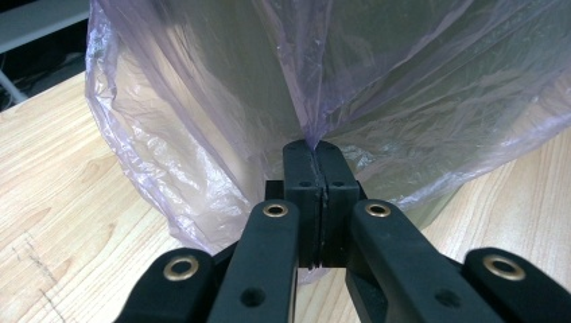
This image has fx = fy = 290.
farther of the surface at x=416, y=100 and the surface at x=369, y=263:
The surface at x=416, y=100
farther of the surface at x=66, y=67 and the surface at x=31, y=150:
The surface at x=66, y=67
farther of the surface at x=66, y=37 and the surface at x=449, y=273:
The surface at x=66, y=37
measured depth of the surface at x=532, y=155:
227 millimetres
the surface at x=31, y=150 / the surface at x=369, y=263 distance:
334 millimetres
true distance the surface at x=66, y=67 to the surface at x=66, y=37:
186 millimetres
